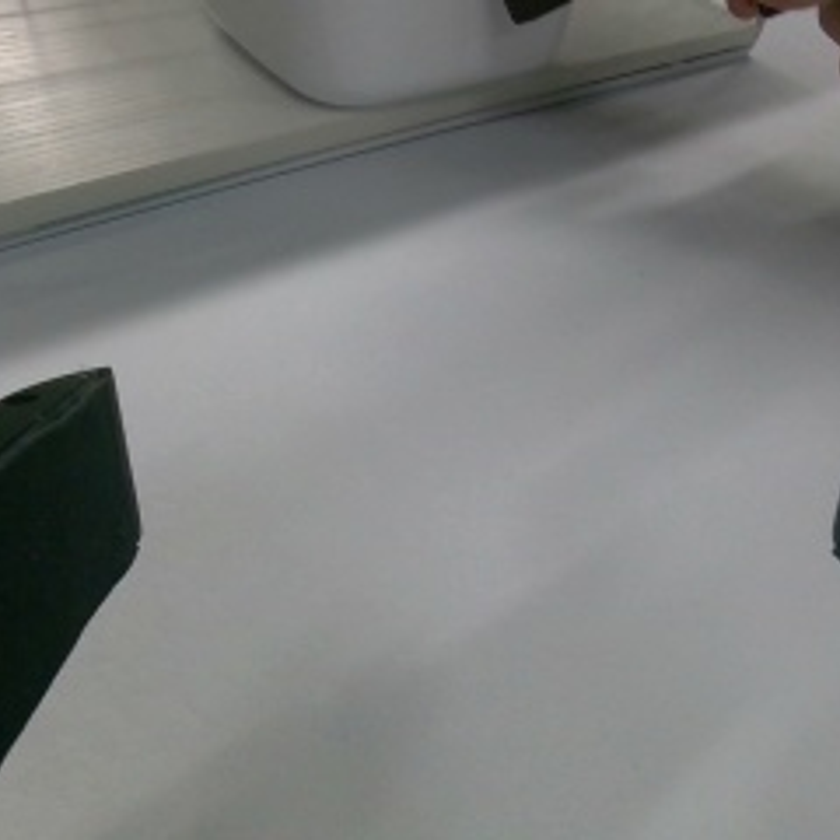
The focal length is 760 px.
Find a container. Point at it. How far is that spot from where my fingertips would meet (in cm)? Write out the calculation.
Where the fingertips would meet: at (502, 434), depth ≈ 11.2 cm
Container: at (393, 43), depth ≈ 25.2 cm
Ahead = object depth − fingertip depth = 25.2 − 11.2 = 14.0 cm
Right of the fingertips ≈ -2.3 cm
Down from the fingertips ≈ -12.7 cm
Straight-line distance = √(ahead² + right² + down²) = √(14.0² + (-2.3)² + (-12.7)²) = 19.0 cm
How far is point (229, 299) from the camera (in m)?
0.211
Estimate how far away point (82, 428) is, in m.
0.081
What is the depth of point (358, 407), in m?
0.189
